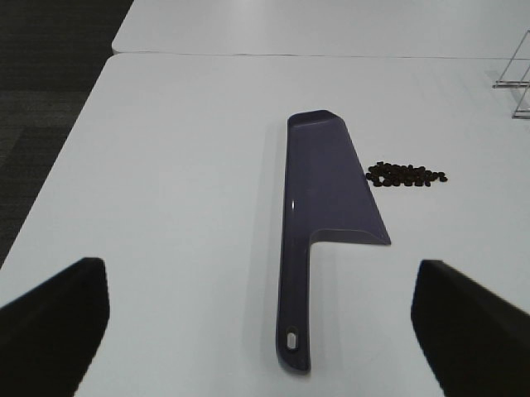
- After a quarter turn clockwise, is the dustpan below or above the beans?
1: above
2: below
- 1: above
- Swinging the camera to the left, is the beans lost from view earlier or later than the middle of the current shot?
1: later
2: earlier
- 2: earlier
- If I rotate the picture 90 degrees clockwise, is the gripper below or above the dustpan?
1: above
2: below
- 1: above
